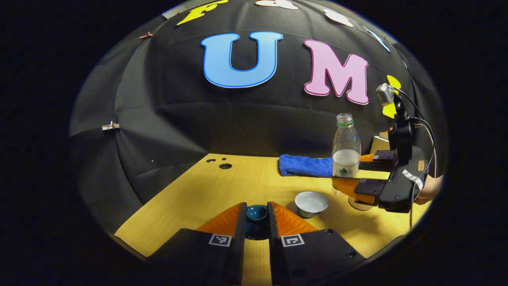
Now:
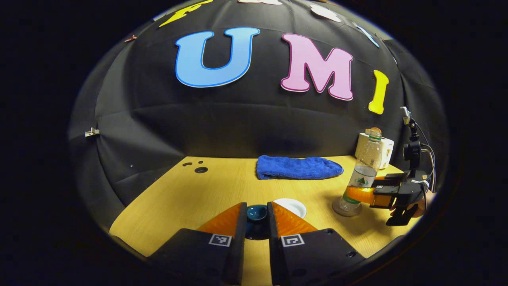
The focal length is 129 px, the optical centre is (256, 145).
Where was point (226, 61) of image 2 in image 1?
[254, 64]
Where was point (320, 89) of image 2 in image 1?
[339, 94]
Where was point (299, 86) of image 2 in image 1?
[320, 90]
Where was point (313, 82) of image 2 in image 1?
[333, 87]
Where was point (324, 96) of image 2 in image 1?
[342, 100]
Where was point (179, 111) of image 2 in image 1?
[206, 110]
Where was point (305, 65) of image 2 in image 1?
[326, 71]
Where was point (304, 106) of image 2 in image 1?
[324, 109]
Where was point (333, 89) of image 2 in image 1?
[351, 94]
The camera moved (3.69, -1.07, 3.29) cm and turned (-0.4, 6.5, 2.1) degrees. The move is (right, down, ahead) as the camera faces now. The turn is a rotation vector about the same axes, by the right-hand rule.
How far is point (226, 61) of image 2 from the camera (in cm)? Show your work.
Same point in image 1: (254, 64)
Lens distortion: too large to triangulate
Depth by eye ≈ 34.8 cm
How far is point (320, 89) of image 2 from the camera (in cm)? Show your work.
Same point in image 1: (339, 94)
Lens distortion: too large to triangulate
Depth by eye ≈ 41.7 cm
